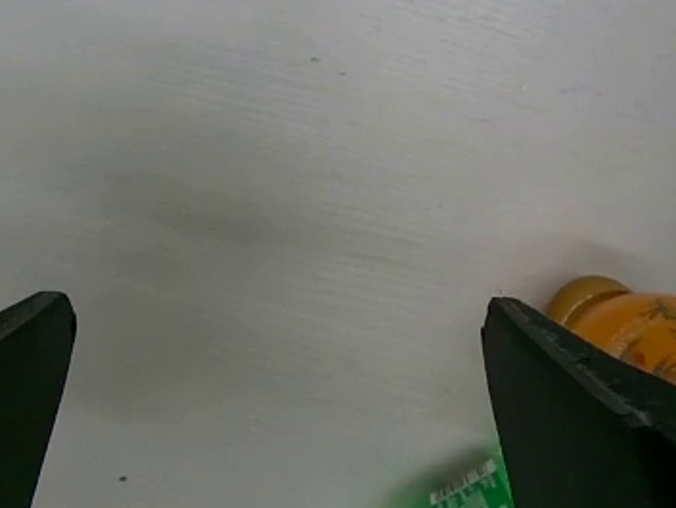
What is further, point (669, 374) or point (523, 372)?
point (669, 374)

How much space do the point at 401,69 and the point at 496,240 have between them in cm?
8.0

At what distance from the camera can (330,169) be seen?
0.952 ft

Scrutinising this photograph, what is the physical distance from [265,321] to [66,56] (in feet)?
0.42

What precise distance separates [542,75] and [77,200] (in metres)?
0.18

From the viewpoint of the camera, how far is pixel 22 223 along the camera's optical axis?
0.28m

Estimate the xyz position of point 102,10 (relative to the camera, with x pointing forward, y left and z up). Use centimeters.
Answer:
(26.0, 8.4, 8.7)

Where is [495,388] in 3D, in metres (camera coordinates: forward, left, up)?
(0.145, -0.030, -0.025)

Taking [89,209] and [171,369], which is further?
[171,369]

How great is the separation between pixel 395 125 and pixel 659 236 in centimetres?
12.1

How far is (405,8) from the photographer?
10.70 inches

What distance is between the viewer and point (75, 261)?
0.958 feet

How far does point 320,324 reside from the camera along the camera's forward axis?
313 mm

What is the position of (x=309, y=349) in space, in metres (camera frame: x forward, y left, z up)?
(0.316, 0.012, -0.040)

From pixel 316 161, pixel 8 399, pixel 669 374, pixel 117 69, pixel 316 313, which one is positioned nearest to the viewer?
pixel 8 399

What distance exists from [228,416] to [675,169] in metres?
0.21

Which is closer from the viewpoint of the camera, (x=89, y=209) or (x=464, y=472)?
(x=89, y=209)

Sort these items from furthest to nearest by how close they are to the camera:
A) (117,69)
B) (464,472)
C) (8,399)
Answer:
(464,472), (117,69), (8,399)

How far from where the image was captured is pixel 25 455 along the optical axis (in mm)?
126

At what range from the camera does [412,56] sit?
0.913 ft

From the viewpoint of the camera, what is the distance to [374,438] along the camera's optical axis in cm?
33.4

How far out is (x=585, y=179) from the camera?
0.30 m

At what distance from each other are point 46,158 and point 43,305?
0.519 ft
